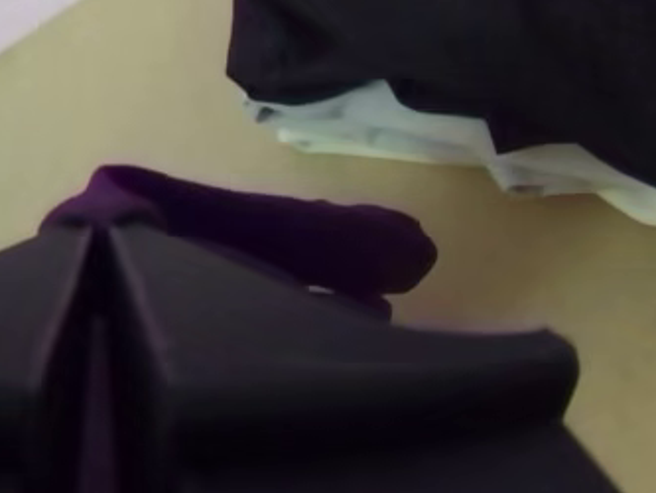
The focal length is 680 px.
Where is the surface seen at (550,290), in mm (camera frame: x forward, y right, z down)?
(320, 109, 27)

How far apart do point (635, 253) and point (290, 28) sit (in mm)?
201

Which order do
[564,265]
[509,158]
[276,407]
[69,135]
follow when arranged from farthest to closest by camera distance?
[69,135]
[564,265]
[509,158]
[276,407]

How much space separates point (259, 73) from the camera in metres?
0.319

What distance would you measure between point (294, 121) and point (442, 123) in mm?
91

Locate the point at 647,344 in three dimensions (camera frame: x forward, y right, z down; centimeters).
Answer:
(29.6, 15.4, 5.5)

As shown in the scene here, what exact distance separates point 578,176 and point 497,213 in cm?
6.3

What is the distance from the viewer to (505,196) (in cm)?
33.9

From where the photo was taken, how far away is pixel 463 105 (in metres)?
0.281

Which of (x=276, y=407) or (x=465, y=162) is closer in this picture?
(x=276, y=407)

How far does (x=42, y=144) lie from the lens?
464mm

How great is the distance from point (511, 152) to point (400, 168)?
0.091 m

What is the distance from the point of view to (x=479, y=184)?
0.345m

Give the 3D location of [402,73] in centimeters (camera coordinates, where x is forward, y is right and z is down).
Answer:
(27.5, 3.2, -6.9)

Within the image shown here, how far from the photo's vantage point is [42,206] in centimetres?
44.9

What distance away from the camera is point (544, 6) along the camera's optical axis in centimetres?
23.0

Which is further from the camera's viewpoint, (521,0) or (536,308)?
(536,308)

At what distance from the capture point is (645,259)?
0.305 metres

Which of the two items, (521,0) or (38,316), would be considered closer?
(38,316)

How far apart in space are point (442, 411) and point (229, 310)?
23 millimetres

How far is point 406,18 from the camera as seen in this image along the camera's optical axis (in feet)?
0.853

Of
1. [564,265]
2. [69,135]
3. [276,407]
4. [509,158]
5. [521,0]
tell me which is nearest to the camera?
[276,407]

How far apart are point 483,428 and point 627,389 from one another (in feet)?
0.931
